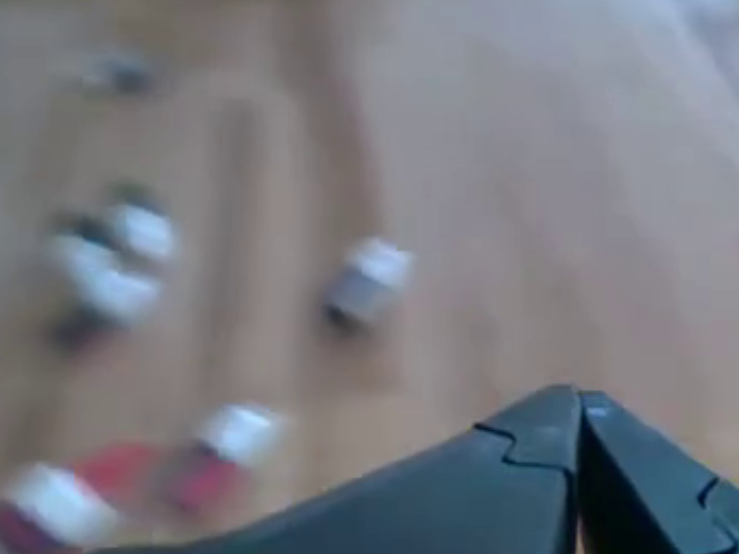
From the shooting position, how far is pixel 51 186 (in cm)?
44.5

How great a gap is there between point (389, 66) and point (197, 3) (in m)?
0.180

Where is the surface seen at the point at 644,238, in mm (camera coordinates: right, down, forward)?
(139, -20, 341)

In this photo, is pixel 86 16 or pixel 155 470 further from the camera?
pixel 86 16

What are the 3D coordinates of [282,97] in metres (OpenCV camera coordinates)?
(-0.052, -0.114, 0.473)

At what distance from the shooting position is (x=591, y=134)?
40.2 centimetres

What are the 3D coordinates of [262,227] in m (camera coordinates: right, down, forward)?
(-0.054, -0.026, 0.394)

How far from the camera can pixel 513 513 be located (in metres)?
0.065

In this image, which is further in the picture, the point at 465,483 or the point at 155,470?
the point at 155,470

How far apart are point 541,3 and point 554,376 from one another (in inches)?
12.73

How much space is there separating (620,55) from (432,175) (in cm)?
16.6

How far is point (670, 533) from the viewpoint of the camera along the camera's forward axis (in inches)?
2.30

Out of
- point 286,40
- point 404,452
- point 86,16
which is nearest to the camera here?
point 404,452

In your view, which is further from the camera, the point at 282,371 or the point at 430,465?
the point at 282,371

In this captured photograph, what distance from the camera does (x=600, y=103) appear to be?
420mm

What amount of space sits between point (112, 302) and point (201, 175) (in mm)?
106

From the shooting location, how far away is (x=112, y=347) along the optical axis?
1.163ft

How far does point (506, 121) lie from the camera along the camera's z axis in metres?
0.422

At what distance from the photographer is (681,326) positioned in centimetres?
30.3

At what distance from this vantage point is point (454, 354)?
0.317 metres

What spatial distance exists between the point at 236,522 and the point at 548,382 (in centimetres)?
13.6

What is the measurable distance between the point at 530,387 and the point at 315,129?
22.4cm

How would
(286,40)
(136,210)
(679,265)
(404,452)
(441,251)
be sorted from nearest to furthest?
(404,452)
(679,265)
(441,251)
(136,210)
(286,40)
